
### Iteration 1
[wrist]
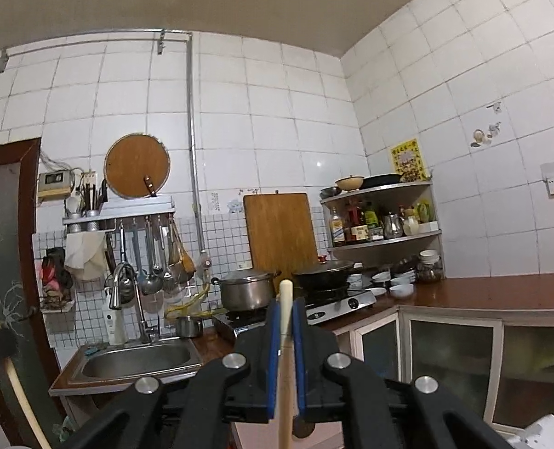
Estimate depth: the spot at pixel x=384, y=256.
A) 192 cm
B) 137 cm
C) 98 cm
A) 192 cm
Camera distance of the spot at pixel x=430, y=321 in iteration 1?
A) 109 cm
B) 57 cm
A) 109 cm
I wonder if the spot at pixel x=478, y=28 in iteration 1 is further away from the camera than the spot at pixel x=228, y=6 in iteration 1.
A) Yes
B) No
B) No

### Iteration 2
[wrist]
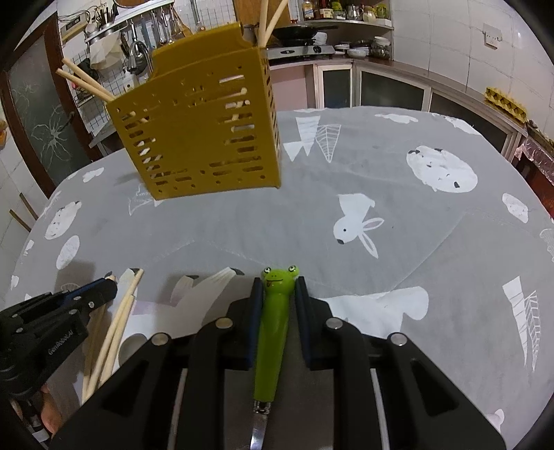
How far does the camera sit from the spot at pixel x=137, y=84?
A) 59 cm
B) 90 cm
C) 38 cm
B) 90 cm
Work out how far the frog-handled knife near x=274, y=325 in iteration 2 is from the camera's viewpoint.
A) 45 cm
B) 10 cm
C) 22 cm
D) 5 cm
B) 10 cm
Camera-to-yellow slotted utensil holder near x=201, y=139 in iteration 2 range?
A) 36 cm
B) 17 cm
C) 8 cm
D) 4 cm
B) 17 cm
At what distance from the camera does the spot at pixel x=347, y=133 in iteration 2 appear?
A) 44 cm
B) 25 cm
B) 25 cm
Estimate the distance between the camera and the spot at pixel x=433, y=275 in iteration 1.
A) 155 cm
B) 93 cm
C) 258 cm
A) 155 cm
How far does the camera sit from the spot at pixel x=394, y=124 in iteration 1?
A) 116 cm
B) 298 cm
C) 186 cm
C) 186 cm
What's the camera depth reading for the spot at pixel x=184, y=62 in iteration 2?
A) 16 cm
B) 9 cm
A) 16 cm
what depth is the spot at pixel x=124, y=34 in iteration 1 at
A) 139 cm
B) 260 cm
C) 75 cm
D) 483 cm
A) 139 cm
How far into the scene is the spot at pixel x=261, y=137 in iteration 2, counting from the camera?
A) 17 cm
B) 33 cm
A) 17 cm
